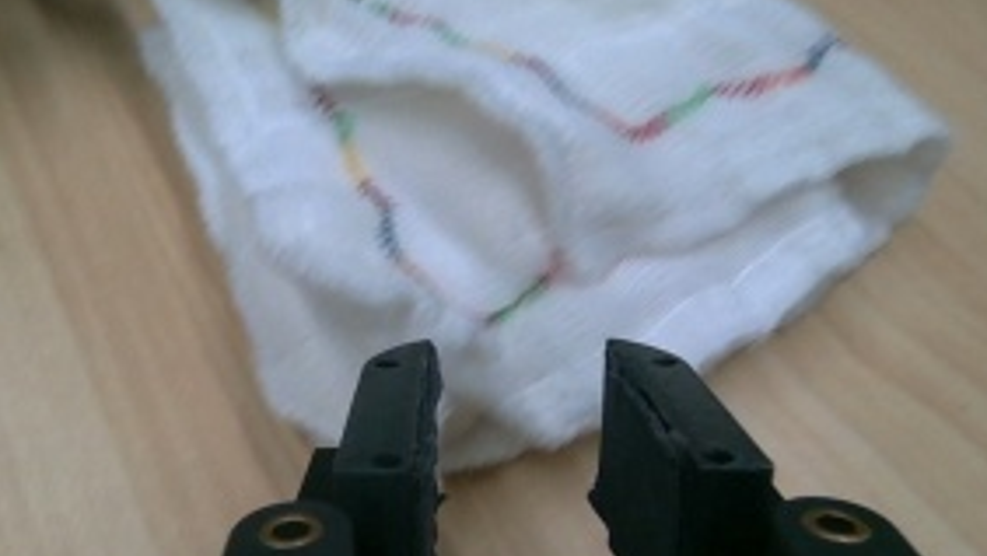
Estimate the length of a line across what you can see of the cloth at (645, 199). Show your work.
True span ≈ 16.5 cm
Opposite edges: (201, 199), (918, 199)
Apparent span = 918 - 201 = 717 px
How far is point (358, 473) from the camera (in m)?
0.075
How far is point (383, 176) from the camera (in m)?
0.160
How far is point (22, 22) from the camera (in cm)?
20.1
